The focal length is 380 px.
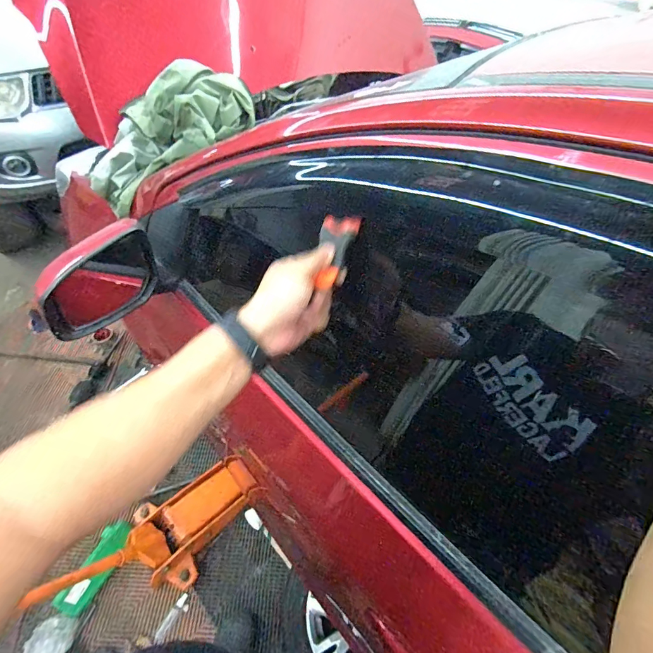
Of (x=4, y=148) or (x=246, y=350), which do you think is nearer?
(x=246, y=350)

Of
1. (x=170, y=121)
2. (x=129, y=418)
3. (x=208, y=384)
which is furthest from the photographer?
(x=170, y=121)

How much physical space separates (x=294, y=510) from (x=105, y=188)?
1216 mm

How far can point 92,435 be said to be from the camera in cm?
30.3

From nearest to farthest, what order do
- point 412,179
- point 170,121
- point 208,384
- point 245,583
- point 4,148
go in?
point 208,384, point 412,179, point 170,121, point 245,583, point 4,148

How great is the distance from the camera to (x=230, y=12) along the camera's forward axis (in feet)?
6.902

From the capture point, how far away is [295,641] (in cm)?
113.9

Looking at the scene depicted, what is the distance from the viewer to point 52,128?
1.904 metres

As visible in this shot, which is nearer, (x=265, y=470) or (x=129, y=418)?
(x=129, y=418)

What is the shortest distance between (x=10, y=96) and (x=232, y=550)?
7.709 ft

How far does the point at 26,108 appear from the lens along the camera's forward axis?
183.0cm

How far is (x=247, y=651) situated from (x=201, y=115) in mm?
1561

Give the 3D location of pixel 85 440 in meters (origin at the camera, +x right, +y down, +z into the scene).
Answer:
(-0.194, 0.091, 0.299)

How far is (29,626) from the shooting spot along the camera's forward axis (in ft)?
3.943

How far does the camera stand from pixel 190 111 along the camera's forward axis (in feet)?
2.619

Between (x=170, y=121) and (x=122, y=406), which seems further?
(x=170, y=121)

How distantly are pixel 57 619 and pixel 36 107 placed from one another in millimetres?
2242

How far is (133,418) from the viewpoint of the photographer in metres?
0.316

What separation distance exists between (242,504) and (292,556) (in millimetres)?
260

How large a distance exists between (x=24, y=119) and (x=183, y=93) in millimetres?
1710

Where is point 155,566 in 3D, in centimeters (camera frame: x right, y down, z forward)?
(-56.2, 78.4, 123.3)

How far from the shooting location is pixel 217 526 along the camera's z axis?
1.373m

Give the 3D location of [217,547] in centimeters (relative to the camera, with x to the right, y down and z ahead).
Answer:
(-40.2, 80.8, 138.6)
